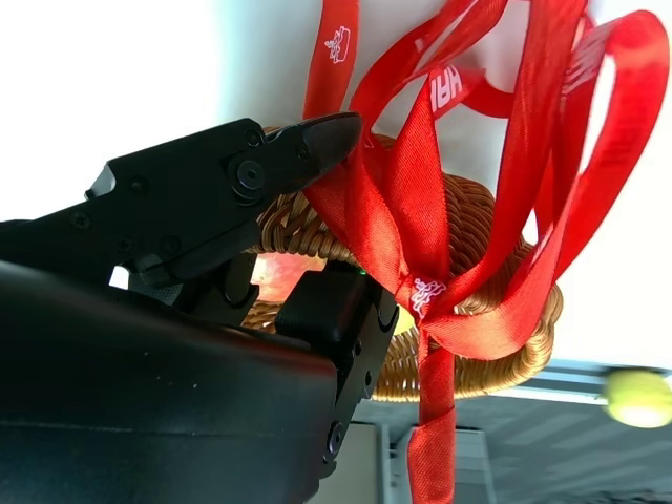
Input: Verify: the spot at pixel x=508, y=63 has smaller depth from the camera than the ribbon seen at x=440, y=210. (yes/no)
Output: No
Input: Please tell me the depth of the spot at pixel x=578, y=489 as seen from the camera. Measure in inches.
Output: 116.9 inches, roughly.
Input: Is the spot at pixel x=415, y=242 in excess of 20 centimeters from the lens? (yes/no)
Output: No
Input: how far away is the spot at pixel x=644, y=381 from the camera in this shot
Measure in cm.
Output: It's about 42.3 centimeters away.
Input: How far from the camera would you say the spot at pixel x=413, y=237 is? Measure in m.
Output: About 0.129 meters from the camera.
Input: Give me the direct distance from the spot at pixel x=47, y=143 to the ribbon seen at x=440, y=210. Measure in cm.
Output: It's about 20.8 centimeters.
